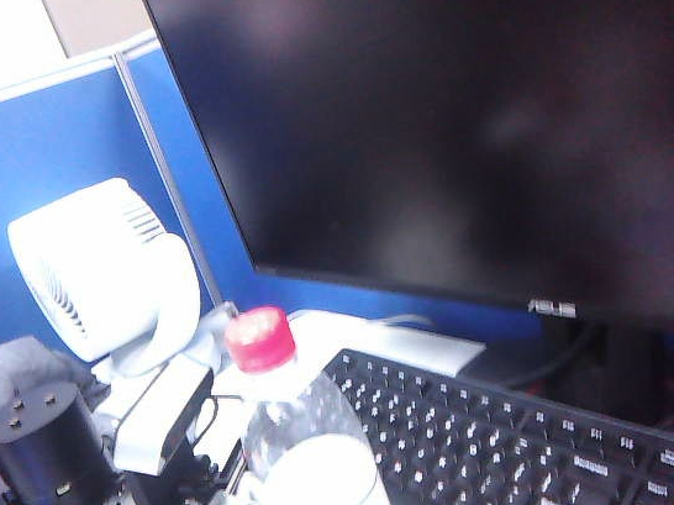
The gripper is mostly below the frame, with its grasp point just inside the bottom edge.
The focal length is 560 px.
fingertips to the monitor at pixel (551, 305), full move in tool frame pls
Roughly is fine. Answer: right: 7in / down: 5in / forward: 9in
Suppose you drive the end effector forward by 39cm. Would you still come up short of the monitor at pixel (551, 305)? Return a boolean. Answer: false
